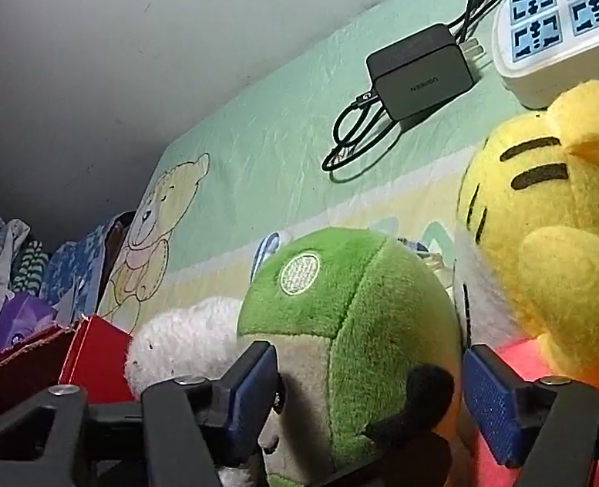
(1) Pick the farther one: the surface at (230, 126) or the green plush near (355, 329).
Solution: the surface at (230, 126)
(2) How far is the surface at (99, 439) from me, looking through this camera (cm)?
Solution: ~8.9cm
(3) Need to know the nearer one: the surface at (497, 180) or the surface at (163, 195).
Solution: the surface at (497, 180)
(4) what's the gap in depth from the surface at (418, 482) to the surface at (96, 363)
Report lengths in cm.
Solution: ~16.2cm
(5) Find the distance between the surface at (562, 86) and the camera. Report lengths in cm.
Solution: ~29.2cm
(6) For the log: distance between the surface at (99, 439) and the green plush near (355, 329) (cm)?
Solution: ~6.7cm
